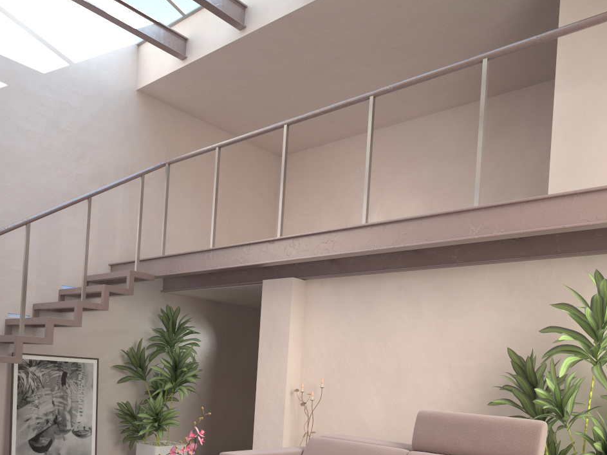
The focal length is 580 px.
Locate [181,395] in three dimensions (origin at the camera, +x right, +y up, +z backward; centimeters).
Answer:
(-128, -172, -591)

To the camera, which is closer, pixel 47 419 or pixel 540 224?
pixel 540 224

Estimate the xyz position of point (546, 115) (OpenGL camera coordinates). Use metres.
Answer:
(2.47, 1.10, -6.37)

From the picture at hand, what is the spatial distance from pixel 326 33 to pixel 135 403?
13.8ft

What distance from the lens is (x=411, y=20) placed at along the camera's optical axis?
5.69 metres

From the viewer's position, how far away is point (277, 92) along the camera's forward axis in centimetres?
712

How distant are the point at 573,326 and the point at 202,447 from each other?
5.04 m

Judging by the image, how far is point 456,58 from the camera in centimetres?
620

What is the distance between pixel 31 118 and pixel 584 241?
5269 millimetres

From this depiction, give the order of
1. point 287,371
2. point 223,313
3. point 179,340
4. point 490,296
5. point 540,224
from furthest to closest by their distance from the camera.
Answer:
point 223,313, point 179,340, point 287,371, point 490,296, point 540,224

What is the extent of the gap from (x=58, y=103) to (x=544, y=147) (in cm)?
499

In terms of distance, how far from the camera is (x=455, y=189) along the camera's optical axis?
6861 mm

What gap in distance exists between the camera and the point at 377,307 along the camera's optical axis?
497cm

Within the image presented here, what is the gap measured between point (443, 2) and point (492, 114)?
1.74 metres

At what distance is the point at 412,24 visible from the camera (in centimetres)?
573

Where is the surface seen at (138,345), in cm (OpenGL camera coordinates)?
(-188, -132, -655)

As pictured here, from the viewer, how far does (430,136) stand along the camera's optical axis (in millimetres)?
7270

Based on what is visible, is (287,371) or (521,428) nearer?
(521,428)

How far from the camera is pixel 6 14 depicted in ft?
20.8

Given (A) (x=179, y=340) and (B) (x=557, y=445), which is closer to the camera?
(B) (x=557, y=445)

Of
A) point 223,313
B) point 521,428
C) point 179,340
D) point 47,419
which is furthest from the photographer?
point 223,313

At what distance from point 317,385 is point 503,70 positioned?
3641 mm

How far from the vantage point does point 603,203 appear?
3284mm
